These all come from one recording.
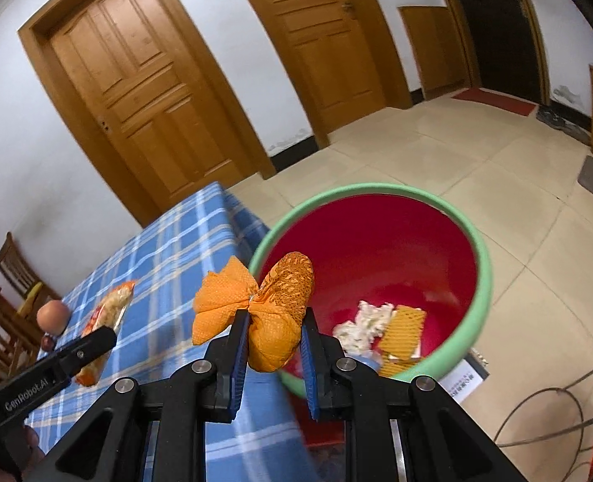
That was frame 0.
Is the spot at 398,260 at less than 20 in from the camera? yes
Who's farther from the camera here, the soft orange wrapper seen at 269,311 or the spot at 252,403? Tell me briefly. That would be the spot at 252,403.
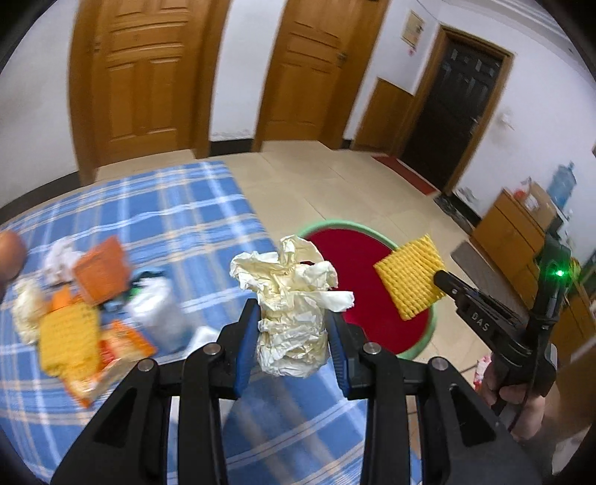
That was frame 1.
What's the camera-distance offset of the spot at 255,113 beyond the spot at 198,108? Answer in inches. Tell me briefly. The spot at 255,113 is farther by 8.4 in.
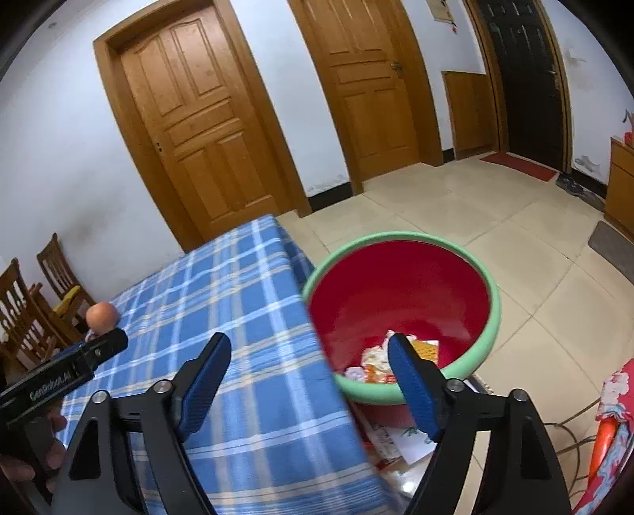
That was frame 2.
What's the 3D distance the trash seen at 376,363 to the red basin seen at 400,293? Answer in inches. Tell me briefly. Somewhere around 5.5 in.
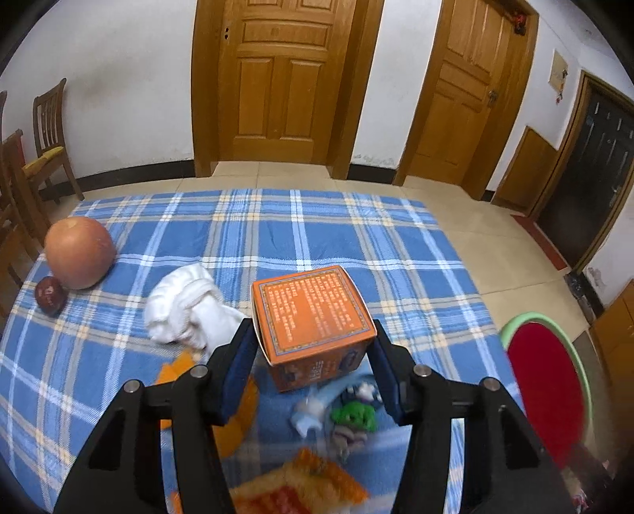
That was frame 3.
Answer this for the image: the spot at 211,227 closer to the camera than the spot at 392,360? no
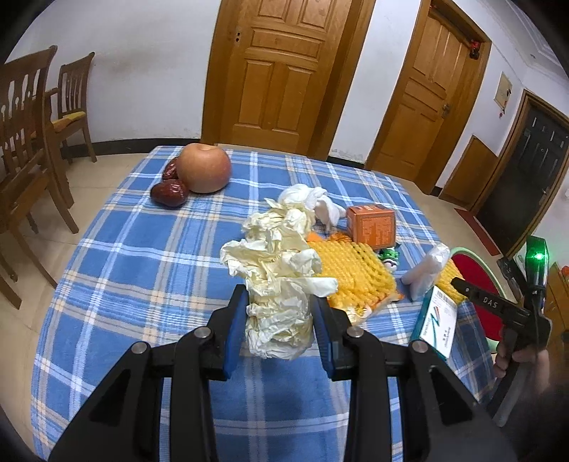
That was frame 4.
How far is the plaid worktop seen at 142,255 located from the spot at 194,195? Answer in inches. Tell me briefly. I get 4.5 in.
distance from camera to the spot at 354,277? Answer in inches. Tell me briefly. Close to 7.3 in.
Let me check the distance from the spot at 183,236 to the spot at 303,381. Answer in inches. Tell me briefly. Somewhere around 7.3 in.
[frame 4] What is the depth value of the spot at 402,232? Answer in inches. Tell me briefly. It's 12.4 in away.
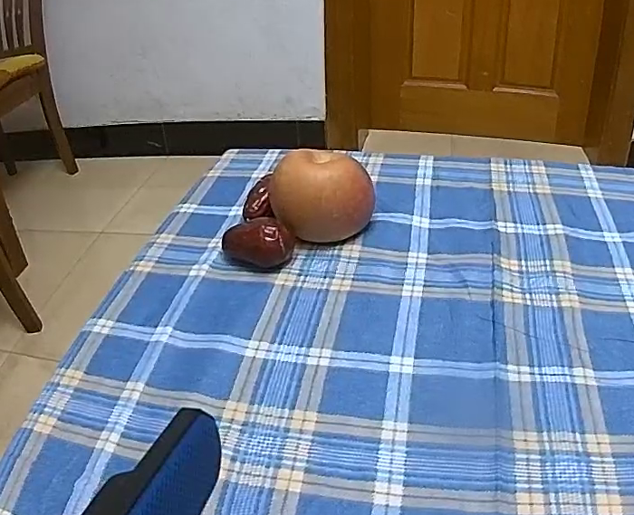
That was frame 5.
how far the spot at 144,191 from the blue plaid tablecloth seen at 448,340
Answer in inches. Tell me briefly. That's roughly 62.7 in.
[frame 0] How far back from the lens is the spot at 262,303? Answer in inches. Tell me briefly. Maybe 4.3 in.
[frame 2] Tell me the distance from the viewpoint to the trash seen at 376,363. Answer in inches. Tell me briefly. 16.6 in.
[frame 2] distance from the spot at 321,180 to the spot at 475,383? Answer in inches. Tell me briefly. Best guess: 63.1 in.
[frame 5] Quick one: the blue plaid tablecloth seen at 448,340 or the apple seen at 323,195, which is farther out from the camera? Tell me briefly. That would be the apple.
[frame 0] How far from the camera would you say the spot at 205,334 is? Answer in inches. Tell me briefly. Looks like 4.3 in.
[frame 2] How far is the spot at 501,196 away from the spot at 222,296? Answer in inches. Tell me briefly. I get 69.7 in.
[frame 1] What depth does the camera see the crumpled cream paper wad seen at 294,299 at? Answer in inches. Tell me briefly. It's roughly 4.1 in from the lens.
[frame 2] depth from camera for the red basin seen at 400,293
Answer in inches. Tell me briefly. Looks like 15.5 in.
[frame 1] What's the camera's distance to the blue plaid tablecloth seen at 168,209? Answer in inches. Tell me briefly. Around 11.2 in.
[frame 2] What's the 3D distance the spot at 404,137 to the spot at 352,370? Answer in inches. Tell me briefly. I'd say 83.8 in.
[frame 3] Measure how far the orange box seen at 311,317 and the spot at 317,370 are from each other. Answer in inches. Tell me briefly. About 1.1 in, straight-line.
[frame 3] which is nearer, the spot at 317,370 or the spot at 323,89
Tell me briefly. The spot at 317,370, it seems.
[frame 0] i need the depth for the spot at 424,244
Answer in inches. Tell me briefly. About 11.5 in.
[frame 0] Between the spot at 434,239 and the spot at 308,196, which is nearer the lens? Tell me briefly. The spot at 434,239.
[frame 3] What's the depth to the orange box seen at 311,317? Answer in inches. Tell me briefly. It's roughly 4.0 in from the lens.
